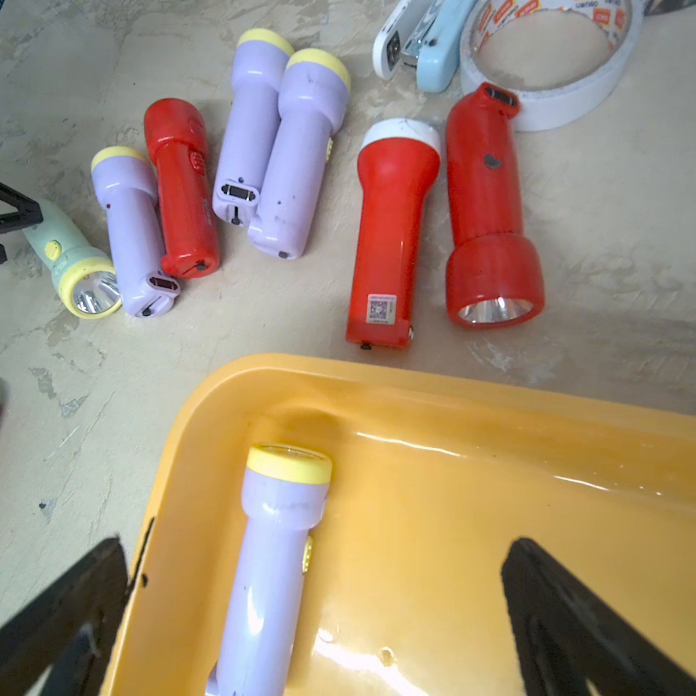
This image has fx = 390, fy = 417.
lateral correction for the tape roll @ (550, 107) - Right.
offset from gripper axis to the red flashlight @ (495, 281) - Right 8 cm / up 3 cm.
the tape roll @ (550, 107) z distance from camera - 22 cm.
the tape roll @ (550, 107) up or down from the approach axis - Up.
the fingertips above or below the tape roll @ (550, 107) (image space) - Below.
